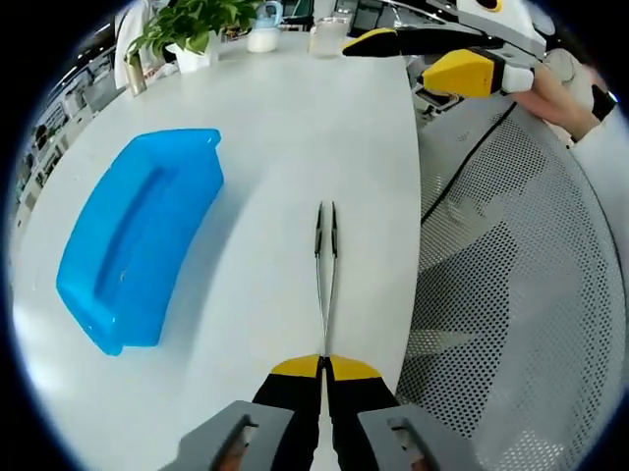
the metal tweezers at <334, 243> distance to camera = 15.4cm.
depth to the spot at pixel <435, 348> = 14.5cm.
closest between the spot at pixel <323, 334> and the spot at pixel <263, 200> = The spot at pixel <323, 334>.
